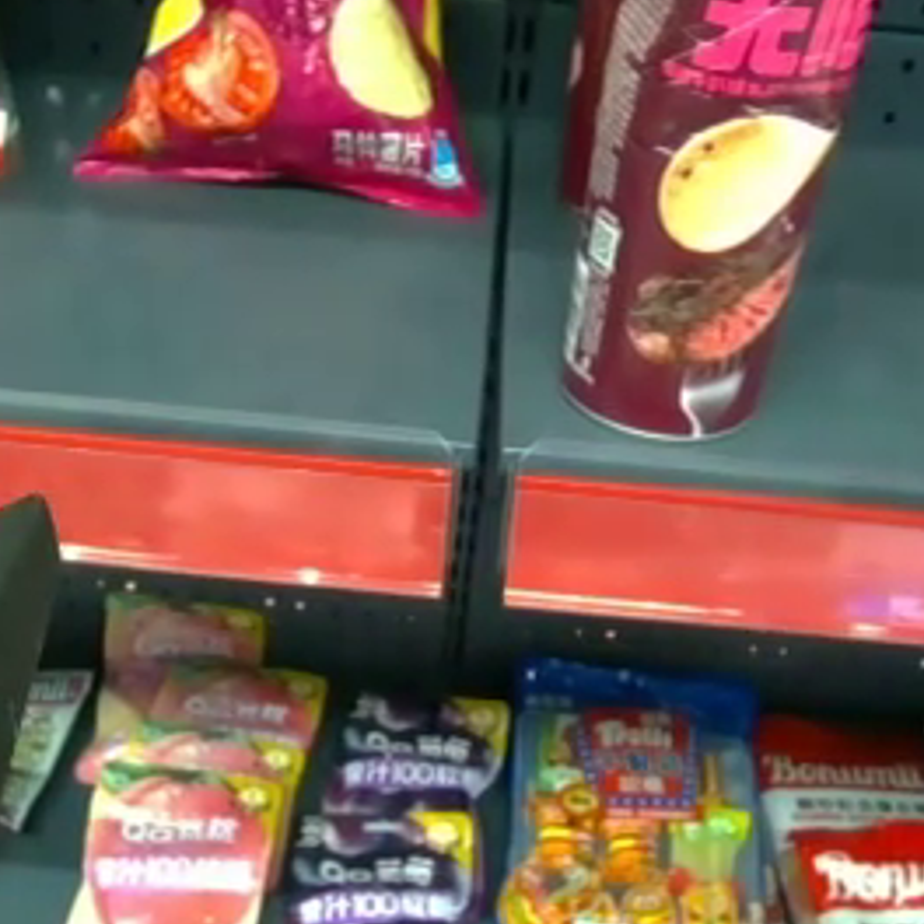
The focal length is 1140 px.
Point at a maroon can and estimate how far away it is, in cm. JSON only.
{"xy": [708, 187], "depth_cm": 29.8}
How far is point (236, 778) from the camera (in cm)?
69.5
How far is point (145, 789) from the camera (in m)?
0.681
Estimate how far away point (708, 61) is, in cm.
27.9
